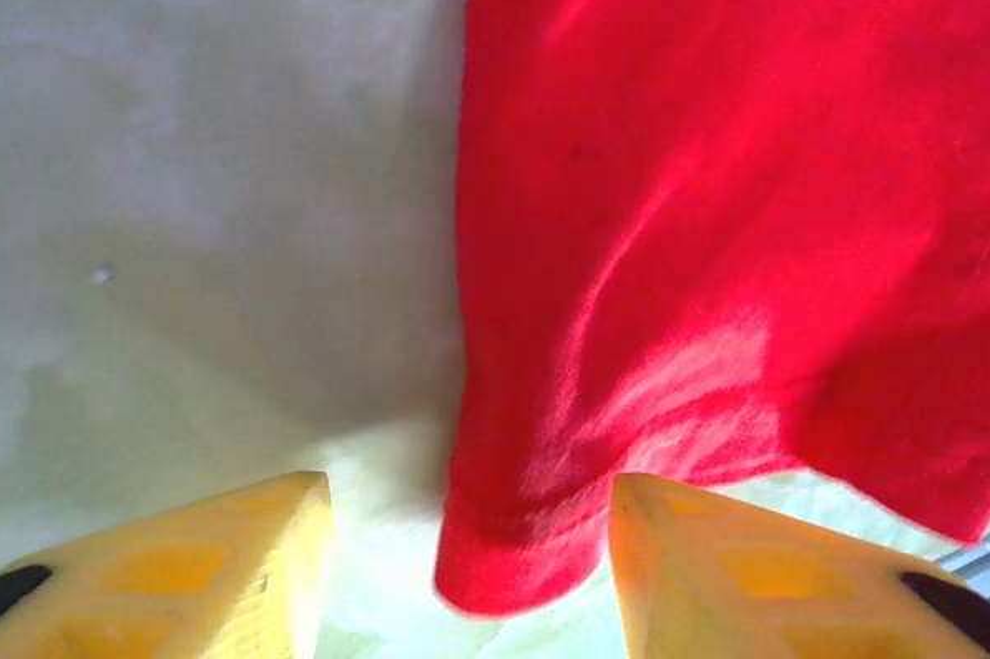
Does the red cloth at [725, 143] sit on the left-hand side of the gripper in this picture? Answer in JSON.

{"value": false}

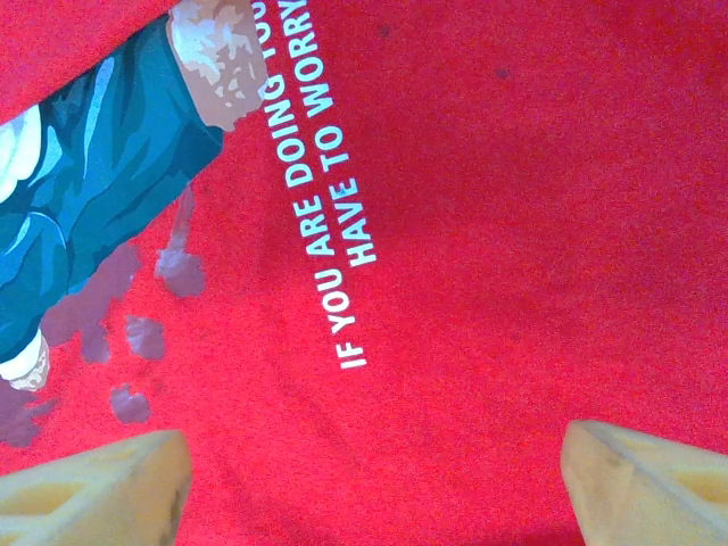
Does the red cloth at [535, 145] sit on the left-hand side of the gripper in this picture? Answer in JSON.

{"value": false}

